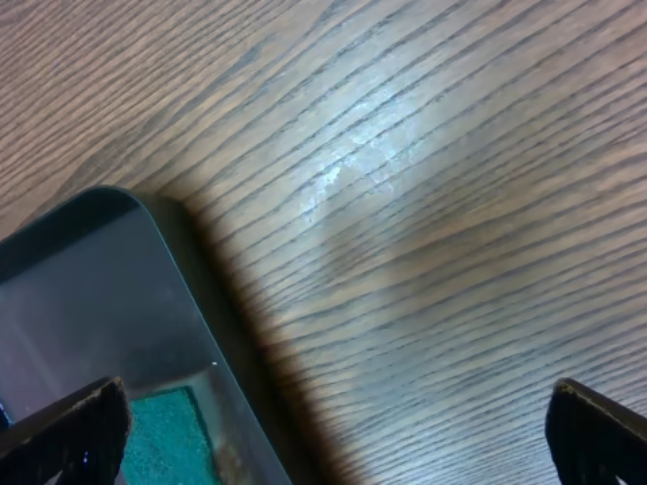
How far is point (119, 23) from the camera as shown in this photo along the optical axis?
0.714ft

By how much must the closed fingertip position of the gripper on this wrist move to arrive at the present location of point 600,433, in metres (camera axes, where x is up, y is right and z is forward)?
(0.001, 0.046, -0.020)

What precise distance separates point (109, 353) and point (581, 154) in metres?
0.26

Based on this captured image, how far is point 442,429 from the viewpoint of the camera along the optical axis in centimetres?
22.0

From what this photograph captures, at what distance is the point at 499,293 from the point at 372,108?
0.10 m

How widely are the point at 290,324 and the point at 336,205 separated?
66 millimetres

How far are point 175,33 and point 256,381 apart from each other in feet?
0.57

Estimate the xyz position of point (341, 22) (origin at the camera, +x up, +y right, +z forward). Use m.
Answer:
(0.100, 0.008, 0.197)

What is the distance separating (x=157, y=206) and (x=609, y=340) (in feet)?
0.70

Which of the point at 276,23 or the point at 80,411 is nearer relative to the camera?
the point at 80,411

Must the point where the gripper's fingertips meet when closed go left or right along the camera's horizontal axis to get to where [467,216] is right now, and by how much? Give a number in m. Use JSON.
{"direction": "right", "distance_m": 0.064}

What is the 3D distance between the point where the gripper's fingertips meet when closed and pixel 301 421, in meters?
0.15

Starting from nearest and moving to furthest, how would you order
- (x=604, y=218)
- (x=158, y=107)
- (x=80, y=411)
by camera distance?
(x=80, y=411), (x=604, y=218), (x=158, y=107)

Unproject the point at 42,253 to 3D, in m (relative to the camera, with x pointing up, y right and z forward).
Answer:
(-0.006, -0.154, 0.242)

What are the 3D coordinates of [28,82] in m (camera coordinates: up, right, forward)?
(0.084, -0.155, 0.233)

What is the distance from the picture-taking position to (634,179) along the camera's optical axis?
18.3 cm

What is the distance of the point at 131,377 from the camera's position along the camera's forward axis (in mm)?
250

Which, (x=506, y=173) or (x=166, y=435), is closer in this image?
(x=506, y=173)

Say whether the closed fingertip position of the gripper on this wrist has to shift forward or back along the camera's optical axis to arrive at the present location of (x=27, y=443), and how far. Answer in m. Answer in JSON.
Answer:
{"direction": "back", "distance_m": 0.028}

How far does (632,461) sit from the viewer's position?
2.66 inches

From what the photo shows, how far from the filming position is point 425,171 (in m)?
0.20

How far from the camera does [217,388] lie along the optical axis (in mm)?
240

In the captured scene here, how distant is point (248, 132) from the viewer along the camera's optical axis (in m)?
0.21

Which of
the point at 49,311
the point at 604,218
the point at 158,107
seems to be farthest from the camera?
the point at 49,311

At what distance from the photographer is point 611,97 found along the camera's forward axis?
0.590 feet

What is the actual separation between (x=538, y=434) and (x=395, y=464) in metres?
0.07

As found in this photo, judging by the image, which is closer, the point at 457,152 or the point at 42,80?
the point at 457,152
